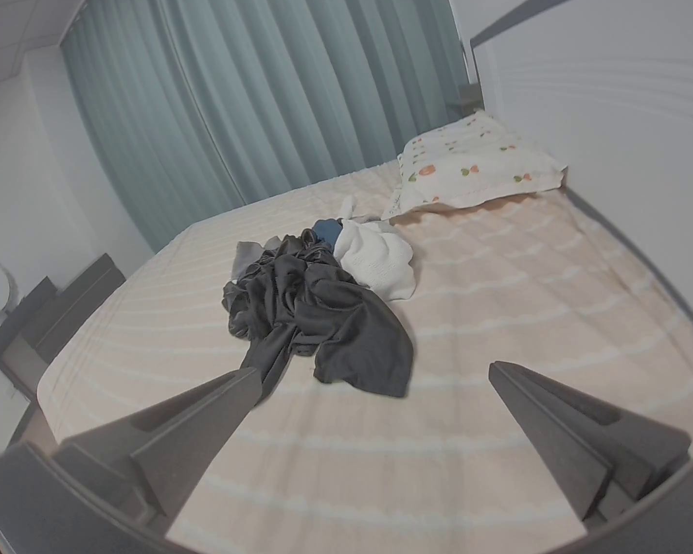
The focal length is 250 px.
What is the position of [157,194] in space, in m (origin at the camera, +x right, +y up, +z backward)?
(-1.803, 0.716, -1.991)

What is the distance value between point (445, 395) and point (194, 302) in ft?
2.357

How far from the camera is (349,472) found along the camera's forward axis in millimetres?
249

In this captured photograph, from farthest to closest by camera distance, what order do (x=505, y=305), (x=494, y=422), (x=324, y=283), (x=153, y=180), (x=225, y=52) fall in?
(x=153, y=180) → (x=225, y=52) → (x=324, y=283) → (x=505, y=305) → (x=494, y=422)

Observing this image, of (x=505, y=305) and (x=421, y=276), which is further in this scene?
(x=421, y=276)

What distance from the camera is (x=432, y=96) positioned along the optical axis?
1.171 metres

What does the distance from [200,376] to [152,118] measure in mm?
2176

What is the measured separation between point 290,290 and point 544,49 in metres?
0.717

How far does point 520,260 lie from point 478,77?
94.0cm

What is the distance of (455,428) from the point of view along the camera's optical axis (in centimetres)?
24.3

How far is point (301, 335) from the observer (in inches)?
16.85

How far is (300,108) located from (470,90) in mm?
979

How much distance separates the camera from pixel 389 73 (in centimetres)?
111.2

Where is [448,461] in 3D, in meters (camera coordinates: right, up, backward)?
(0.099, -0.194, -0.219)

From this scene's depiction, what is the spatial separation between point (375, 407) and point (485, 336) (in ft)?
0.565

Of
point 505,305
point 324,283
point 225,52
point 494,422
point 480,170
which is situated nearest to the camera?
point 494,422

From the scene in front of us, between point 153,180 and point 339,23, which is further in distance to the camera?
point 153,180

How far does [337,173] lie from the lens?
1.553 m

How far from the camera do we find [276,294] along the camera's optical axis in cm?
47.3

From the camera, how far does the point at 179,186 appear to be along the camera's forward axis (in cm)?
187.5

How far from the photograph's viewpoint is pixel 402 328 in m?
0.353

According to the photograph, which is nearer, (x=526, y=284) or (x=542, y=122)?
(x=526, y=284)

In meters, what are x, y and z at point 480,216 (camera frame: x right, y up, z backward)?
(0.302, 0.131, -0.511)
